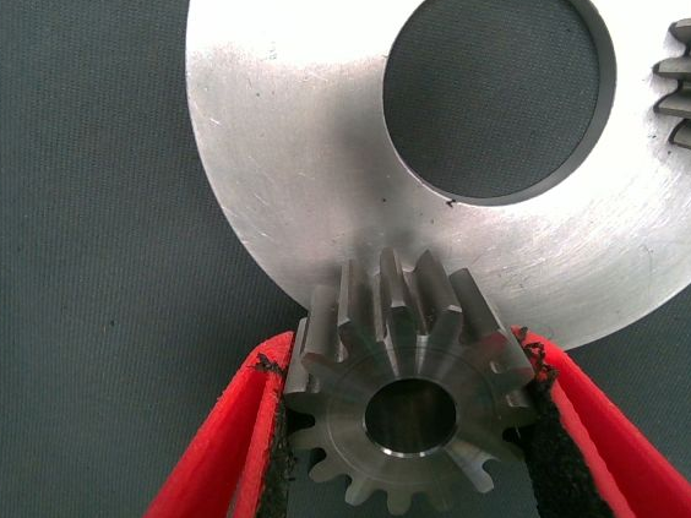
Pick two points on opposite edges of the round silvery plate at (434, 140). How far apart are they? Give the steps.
Physical span: about 10.6 cm
Opposite edges: (196, 140), (667, 140)
Apparent span = 667 - 196 = 471 px
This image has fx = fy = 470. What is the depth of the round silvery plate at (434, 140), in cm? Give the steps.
Distance from the camera = focal length * physical span / apparent span = 470 * 10.6 / 471 = 10.6 cm
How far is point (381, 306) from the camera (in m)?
0.081
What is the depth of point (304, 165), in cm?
10.7
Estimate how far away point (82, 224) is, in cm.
11.9
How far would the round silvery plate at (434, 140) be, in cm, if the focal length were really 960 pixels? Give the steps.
Distance from the camera = focal length * physical span / apparent span = 960 * 10.6 / 471 = 21.6 cm
